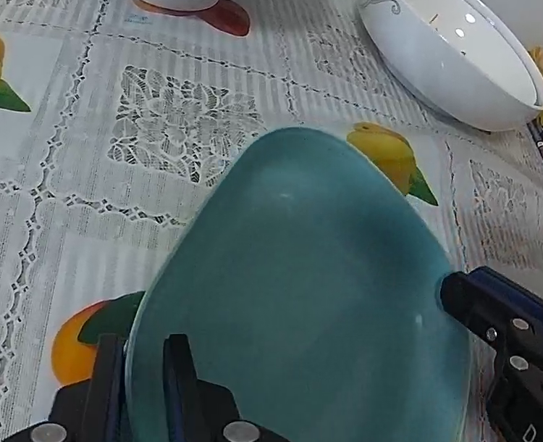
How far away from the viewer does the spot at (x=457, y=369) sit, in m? 0.169
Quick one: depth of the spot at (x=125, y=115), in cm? 20.7
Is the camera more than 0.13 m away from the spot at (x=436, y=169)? Yes.
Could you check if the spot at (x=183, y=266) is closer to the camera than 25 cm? Yes.
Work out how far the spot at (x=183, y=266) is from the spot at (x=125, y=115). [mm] 109
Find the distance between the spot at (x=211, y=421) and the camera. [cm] 8.2
